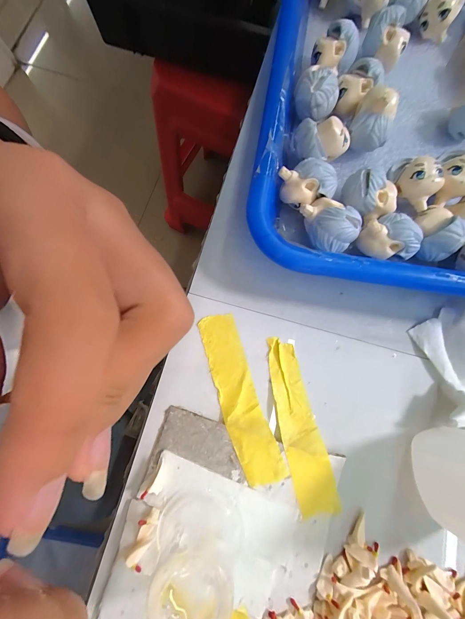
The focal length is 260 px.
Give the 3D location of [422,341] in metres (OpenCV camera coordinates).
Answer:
(0.104, 0.017, 0.141)

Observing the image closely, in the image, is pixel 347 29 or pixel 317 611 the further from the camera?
pixel 347 29

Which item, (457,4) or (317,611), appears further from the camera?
(457,4)

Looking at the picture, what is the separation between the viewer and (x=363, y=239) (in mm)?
131

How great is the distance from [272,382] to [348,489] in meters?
0.062

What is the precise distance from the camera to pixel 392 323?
0.477ft

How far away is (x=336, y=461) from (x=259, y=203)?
131 millimetres

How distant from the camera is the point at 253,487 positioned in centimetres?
12.3

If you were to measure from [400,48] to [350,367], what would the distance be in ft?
0.621

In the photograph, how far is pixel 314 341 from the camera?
14.3 cm

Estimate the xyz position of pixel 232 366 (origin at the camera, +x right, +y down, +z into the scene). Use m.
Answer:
(0.000, 0.030, 0.137)

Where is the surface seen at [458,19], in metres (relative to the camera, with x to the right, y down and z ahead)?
(0.150, -0.192, 0.172)

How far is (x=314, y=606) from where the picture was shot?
115 millimetres

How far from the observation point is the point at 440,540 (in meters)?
0.125

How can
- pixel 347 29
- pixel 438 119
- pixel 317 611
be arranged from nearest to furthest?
pixel 317 611
pixel 347 29
pixel 438 119

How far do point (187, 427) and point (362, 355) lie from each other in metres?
0.100

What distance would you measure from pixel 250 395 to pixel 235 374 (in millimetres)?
13

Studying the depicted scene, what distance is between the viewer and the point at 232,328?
0.141m

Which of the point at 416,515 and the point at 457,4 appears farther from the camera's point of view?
the point at 457,4

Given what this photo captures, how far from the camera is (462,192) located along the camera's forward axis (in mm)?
134

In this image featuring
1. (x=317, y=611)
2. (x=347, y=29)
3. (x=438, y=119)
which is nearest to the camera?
(x=317, y=611)

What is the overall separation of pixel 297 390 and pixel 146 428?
0.080 m

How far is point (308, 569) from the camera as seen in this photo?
0.119 metres
